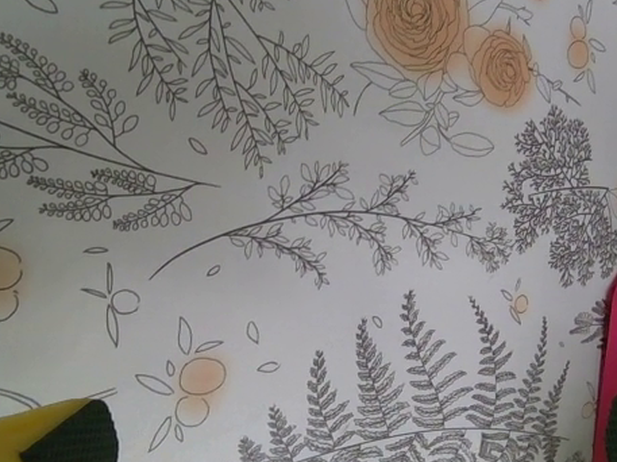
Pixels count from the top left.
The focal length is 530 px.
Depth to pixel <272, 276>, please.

15.5 cm.

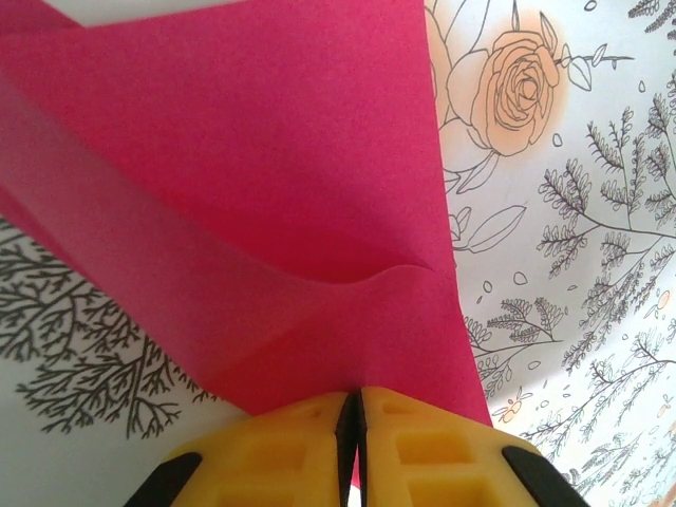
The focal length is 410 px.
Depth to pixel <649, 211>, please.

14.1 cm.

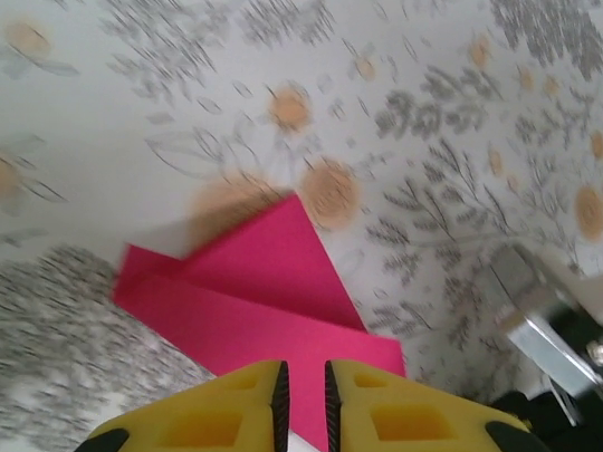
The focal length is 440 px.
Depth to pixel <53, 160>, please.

12.8 cm.

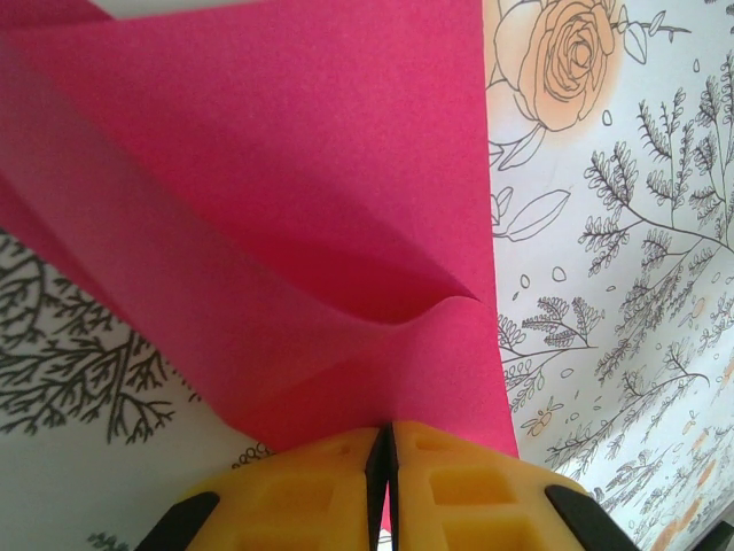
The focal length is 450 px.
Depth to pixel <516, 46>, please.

7.7 cm.

